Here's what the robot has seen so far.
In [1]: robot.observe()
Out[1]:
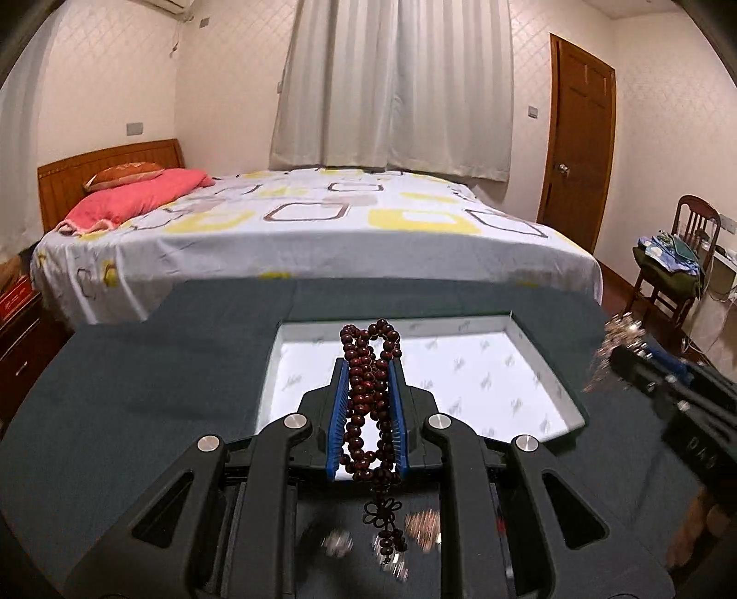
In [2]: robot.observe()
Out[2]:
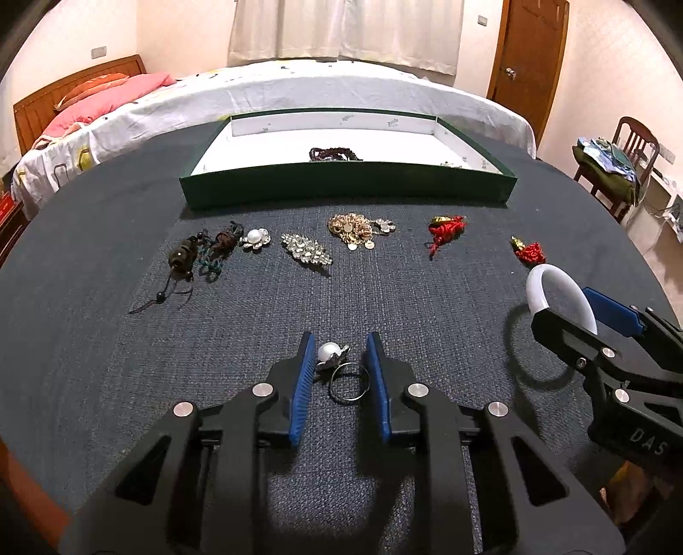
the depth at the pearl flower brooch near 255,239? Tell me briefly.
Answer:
0.6 feet from the camera.
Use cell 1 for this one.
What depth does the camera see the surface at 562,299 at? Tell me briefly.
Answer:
Approximately 1.7 feet.
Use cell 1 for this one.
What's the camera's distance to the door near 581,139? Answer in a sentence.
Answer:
I'd say 5.1 feet.
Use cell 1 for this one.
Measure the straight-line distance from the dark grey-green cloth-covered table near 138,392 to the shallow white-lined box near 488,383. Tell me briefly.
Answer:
roughly 1.4 feet
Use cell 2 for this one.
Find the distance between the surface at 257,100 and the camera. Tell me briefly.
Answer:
Depth: 1.6 feet.
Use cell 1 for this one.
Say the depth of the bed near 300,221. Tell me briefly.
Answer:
Approximately 2.1 feet.
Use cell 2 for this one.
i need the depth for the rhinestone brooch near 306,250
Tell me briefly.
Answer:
About 0.5 feet.
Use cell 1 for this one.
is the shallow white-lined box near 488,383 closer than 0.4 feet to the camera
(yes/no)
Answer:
no
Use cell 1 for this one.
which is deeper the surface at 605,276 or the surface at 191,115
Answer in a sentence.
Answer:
That's the surface at 605,276.
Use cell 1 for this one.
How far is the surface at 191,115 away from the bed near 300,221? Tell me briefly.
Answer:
Somewhere around 6.2 feet.
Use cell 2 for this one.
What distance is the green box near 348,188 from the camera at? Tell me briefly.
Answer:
Looks like 0.7 feet.
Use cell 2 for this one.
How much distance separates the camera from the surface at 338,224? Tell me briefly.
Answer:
0.6 feet.
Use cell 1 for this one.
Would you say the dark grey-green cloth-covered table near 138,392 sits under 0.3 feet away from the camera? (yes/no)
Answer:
no
